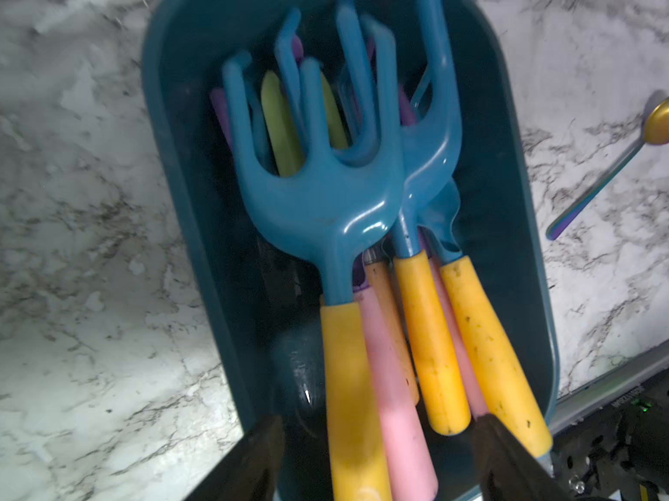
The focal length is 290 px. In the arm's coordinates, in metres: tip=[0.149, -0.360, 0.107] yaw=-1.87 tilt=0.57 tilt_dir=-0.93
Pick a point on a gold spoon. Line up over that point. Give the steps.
Gold spoon: at (668, 116)
Going straight down, the gripper lands at: (357, 403)
Error right in the image ≈ 0.318 m
Error up in the image ≈ 0.174 m
Image right, in the arm's axes = (cos(yaw), sin(yaw)) = (cos(-1.87), sin(-1.87)) = (-0.295, -0.956)
Image up, in the arm's axes = (-sin(yaw), cos(yaw)) = (0.956, -0.295)
Move = error right · image right + error up · image up = 0.318 · (-0.295, -0.956) + 0.174 · (0.956, -0.295) = (0.073, -0.355) m
Goal = tip + move = (0.149, -0.360) + (0.073, -0.355) = (0.222, -0.715) m
Length of the move = √(0.073² + (-0.355)²) = 0.362 m
Lined up before moving (within 0.02 m)? 0.362 ≥ 0.02, so no
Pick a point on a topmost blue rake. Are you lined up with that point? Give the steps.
Topmost blue rake: at (331, 202)
Going straight down, the gripper lands at: (357, 403)
Error right in the image ≈ -0.007 m
Error up in the image ≈ 0.074 m
Image right, in the arm's axes = (cos(yaw), sin(yaw)) = (cos(-1.87), sin(-1.87)) = (-0.295, -0.956)
Image up, in the arm's axes = (-sin(yaw), cos(yaw)) = (0.956, -0.295)
Move = error right · image right + error up · image up = -0.007 · (-0.295, -0.956) + 0.074 · (0.956, -0.295) = (0.073, -0.015) m
Goal = tip + move = (0.149, -0.360) + (0.073, -0.015) = (0.222, -0.375) m
Length of the move = √(0.073² + (-0.015)²) = 0.075 m
Lined up (within 0.02 m)? 0.075 ≥ 0.02, so no
